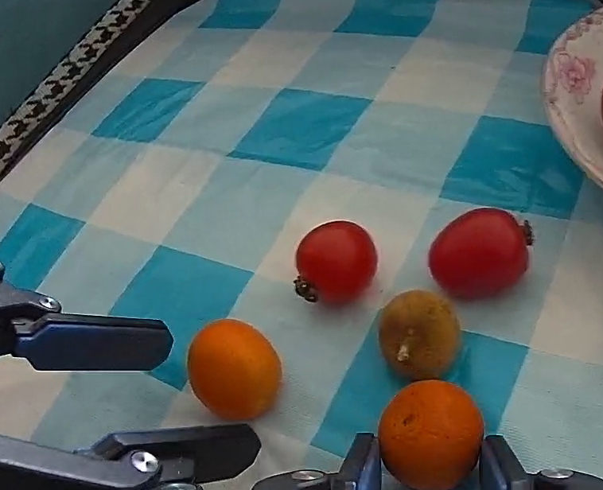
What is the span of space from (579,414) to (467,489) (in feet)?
0.135

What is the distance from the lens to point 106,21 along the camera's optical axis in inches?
15.20

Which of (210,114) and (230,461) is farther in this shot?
(210,114)

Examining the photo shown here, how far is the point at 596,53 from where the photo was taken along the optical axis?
231mm

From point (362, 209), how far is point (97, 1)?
26.9 centimetres

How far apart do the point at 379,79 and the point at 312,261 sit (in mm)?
136

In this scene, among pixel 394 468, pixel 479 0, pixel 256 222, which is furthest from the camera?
pixel 479 0

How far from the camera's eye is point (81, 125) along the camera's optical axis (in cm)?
35.6

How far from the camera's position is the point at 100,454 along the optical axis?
0.129m

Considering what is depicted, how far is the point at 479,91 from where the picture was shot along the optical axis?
270mm

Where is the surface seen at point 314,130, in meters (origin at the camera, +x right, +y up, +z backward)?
(0.005, 0.056, -0.285)

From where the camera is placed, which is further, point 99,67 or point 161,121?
point 99,67

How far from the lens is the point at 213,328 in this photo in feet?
0.629

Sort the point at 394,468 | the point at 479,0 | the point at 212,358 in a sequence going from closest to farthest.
the point at 394,468, the point at 212,358, the point at 479,0

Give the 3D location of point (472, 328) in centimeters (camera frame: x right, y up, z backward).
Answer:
(5.6, -2.8, -18.9)

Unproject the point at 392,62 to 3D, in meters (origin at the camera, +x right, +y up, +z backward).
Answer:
(0.045, 0.098, -0.304)

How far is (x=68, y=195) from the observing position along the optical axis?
0.312 meters

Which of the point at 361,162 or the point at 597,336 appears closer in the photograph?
the point at 597,336

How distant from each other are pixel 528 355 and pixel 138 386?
0.469 feet

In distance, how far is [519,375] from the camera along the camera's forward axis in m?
0.172

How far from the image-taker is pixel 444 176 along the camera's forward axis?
240 millimetres

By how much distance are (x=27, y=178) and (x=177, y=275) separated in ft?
0.519

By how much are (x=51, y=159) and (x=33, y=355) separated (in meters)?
0.209
